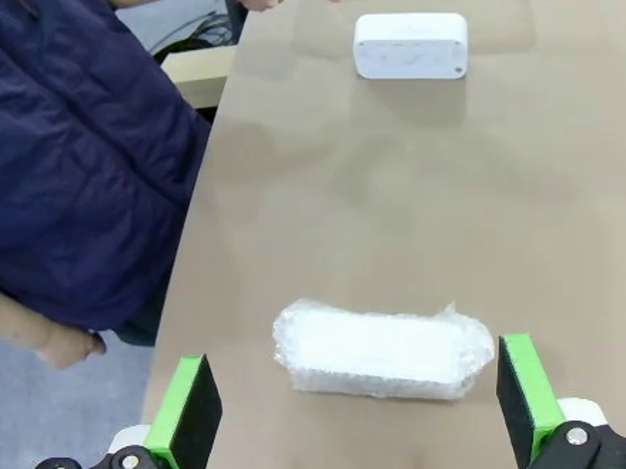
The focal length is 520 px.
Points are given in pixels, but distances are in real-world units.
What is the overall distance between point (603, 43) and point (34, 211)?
2.399 ft

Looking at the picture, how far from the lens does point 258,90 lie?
0.662 meters

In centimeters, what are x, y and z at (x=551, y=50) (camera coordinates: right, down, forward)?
(31.0, -24.1, 59.9)

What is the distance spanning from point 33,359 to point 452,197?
1.685 m

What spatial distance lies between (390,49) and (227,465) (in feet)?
1.583

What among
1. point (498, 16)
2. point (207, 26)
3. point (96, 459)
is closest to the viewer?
point (498, 16)

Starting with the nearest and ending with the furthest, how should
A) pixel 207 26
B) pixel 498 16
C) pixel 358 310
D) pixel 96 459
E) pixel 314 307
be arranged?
pixel 314 307 → pixel 358 310 → pixel 498 16 → pixel 96 459 → pixel 207 26

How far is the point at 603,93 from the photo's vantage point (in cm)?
55.2

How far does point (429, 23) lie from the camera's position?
0.563 meters

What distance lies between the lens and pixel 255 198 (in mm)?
581

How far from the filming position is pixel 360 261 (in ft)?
1.704

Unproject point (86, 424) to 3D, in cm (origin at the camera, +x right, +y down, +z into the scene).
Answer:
(-74.0, 61.5, 149.8)

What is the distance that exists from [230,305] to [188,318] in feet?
0.155

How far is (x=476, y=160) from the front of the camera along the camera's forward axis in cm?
54.5

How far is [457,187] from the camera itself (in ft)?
1.757

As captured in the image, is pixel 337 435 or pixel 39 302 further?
pixel 39 302

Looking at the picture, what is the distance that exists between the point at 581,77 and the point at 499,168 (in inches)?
7.31

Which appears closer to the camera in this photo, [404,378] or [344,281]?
[404,378]

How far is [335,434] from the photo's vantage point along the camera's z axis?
1.458ft

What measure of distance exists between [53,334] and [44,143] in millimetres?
291

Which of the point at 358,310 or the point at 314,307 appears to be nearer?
the point at 314,307

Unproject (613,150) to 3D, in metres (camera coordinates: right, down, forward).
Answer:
(0.341, -0.094, 0.514)

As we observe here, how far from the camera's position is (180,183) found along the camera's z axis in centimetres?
69.8
